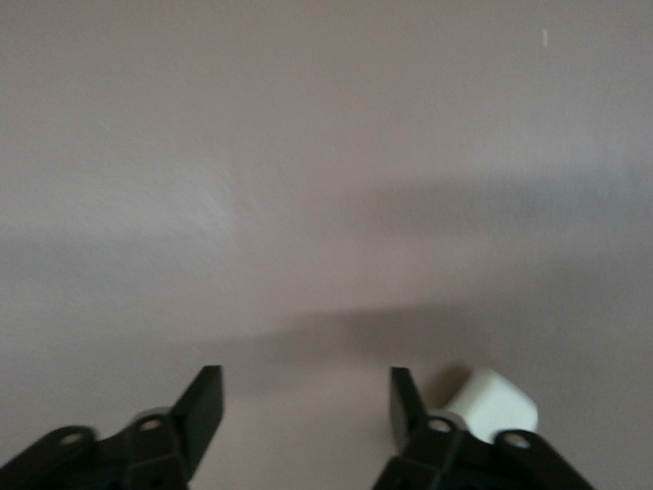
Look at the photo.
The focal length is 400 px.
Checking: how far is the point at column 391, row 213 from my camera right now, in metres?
0.238 metres.
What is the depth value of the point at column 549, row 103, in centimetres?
23.0 centimetres.
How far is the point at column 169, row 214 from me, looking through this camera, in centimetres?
24.0 centimetres.
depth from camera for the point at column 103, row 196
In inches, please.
9.5 inches.
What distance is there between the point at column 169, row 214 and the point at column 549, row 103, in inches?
9.3 inches.
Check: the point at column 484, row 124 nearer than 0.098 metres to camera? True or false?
False.
